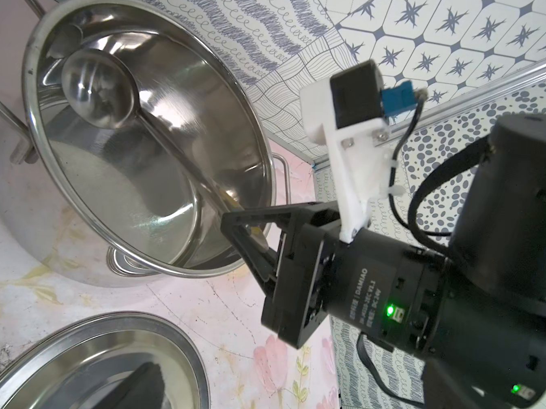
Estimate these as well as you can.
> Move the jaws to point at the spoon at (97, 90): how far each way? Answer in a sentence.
Aligning the claw with the spoon at (97, 90) in the gripper frame takes 202 mm to the left and 75 mm up.
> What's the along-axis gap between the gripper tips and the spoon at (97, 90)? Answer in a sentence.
The spoon at (97, 90) lies ahead of the gripper tips, along the gripper axis, by 250 mm.
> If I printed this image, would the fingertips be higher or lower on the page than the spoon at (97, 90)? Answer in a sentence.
The fingertips are lower in the image.
